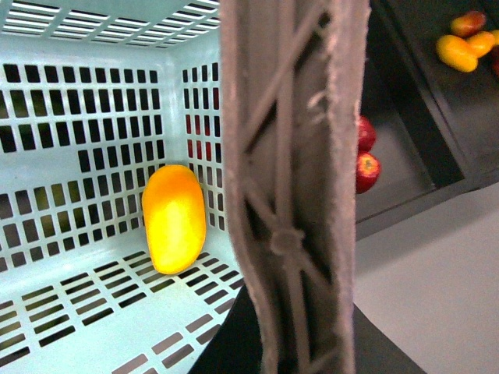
Is the mango more than 3.8 inches in width? Return a boolean.
False
Depth to the basket, please. Give it in inches.
11.0
If I'm looking through this camera, how far away is the mango? Give it in inches.
11.5
